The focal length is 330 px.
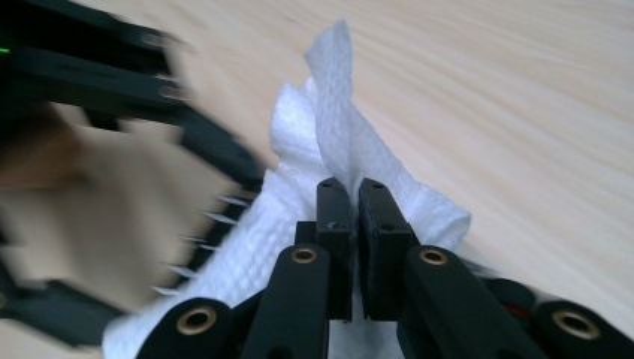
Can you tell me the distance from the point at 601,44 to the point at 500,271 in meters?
0.180

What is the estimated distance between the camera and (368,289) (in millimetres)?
74

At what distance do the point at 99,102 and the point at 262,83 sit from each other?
0.124 metres

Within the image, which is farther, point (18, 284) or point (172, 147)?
point (172, 147)

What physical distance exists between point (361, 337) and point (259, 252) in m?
0.035

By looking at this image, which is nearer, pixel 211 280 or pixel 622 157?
pixel 211 280

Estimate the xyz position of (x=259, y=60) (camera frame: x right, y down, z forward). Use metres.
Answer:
(-0.042, -0.087, 0.239)

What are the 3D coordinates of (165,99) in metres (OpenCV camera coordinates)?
(-0.057, -0.030, 0.121)

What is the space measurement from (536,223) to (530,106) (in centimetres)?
7.7

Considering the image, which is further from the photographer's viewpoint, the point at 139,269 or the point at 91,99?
the point at 139,269

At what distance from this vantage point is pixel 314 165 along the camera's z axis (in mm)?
100

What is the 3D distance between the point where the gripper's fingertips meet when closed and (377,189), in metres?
0.022

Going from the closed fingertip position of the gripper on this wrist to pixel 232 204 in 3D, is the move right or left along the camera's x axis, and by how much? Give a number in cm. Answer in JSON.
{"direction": "left", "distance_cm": 3.9}

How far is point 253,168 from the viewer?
131 mm

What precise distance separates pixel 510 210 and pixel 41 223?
24.3 cm

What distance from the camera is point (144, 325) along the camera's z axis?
0.085 m

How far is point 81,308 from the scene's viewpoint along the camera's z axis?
0.097 m

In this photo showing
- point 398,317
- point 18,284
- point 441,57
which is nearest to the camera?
point 398,317

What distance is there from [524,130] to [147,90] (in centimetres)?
18.4

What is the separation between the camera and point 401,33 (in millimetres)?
238

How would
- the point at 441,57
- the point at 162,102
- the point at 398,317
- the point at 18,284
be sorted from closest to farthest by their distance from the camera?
the point at 398,317 < the point at 18,284 < the point at 162,102 < the point at 441,57

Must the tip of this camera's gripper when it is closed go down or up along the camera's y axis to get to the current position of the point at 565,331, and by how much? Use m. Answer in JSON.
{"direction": "down", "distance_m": 0.017}

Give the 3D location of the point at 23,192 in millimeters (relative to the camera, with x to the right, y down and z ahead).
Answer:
(-173, 8, 190)

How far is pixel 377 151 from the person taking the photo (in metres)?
0.111

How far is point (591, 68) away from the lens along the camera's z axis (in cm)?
19.7

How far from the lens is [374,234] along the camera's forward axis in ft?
0.232

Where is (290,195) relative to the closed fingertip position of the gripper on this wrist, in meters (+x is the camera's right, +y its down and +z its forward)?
(-0.016, -0.002, -0.015)
